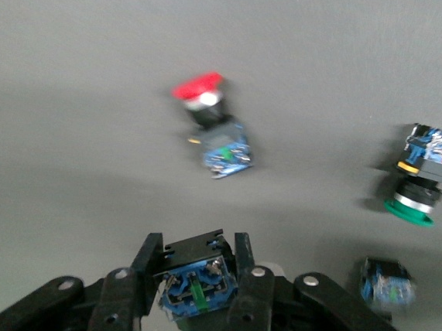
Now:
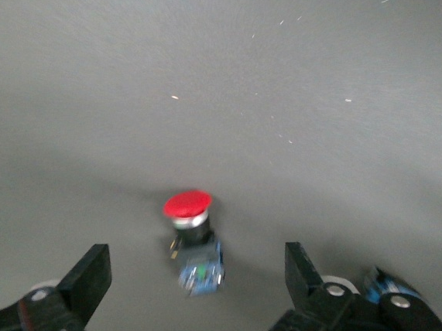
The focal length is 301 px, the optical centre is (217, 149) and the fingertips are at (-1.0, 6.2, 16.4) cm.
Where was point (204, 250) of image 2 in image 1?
[224, 130]
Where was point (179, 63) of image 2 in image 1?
out of view
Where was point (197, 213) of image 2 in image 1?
[207, 90]
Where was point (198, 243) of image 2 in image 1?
[216, 124]
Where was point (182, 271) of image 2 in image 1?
[204, 154]
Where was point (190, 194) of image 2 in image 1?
[199, 77]
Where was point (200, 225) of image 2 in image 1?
[215, 105]
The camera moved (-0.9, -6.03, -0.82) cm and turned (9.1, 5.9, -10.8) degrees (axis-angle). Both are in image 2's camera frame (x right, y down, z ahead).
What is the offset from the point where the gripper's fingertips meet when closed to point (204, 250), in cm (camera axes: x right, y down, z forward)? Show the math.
Match in image 1: (224, 130)
Lens distortion: small
Corrected for the turn = (224, 130) rotated by (-9.1, -5.9, 10.8) degrees = (192, 176)
Disparity in y = 176 - 250 = -74 px
Pixels from centre = 176 - 149 = 27 px
Depth = (focal length · move down - pixels from centre · move ahead) / disparity = (301 · (-6.03) - 27 · (-0.82)) / (-74) = (-1815.03 - (-22.14)) / (-74) = -1792.89 / (-74) = 24.2 cm
Right of the camera = (x - centre x) · depth / focal length = (204 - 217) · 24.2 / 301 = -1.0 cm
Down from the camera = (y - centre y) · depth / focal length = (250 - 149) · 24.2 / 301 = 8.1 cm
Offset = (right, down, depth) - fingertips = (-1.0, 8.1, 24.2) - (-1.0, 6.2, 16.4) = (0.0, 1.9, 7.8) cm
Would closing now pinch that exact spot? no
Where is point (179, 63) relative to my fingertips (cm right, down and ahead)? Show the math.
Match in image 1: out of view, so can't triangulate
Depth ≈ 24.6 cm
Right of the camera = (x - centre x) · depth / focal length = (179 - 217) · 24.6 / 301 = -3.1 cm
Down from the camera = (y - centre y) · depth / focal length = (63 - 149) · 24.6 / 301 = -7.0 cm
Offset = (right, down, depth) - fingertips = (-3.1, -7.0, 24.6) - (-1.0, 6.2, 16.4) = (-2.1, -13.2, 8.2) cm
Would closing now pinch that exact spot? no
